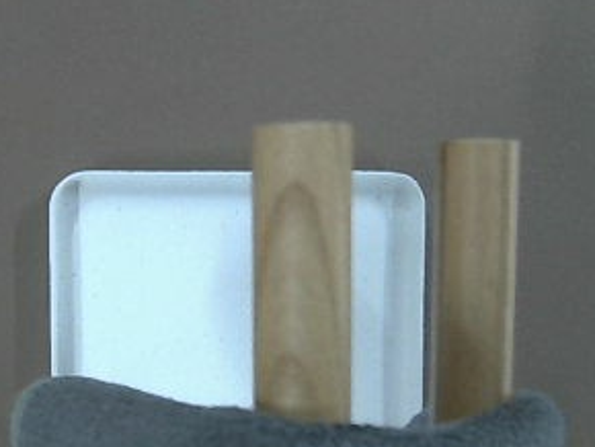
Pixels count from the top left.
<question>Please compute the straight-line distance between pixel (154,177) and pixel (187,19). Report lengths in millimeters.</question>
<answer>Roughly 45 millimetres.</answer>
<question>Please compute the straight-line distance between pixel (93,329) and pixel (66,400). Report lengths in millimeters.</question>
<answer>Roughly 104 millimetres.</answer>
<question>Please compute the straight-line distance between pixel (524,353) and pixel (565,257). Report lengths in millimeters.</question>
<answer>Roughly 32 millimetres.</answer>
<question>Need depth of pixel (524,353) from the camera. Report lengths in millimeters.</question>
<answer>Roughly 296 millimetres.</answer>
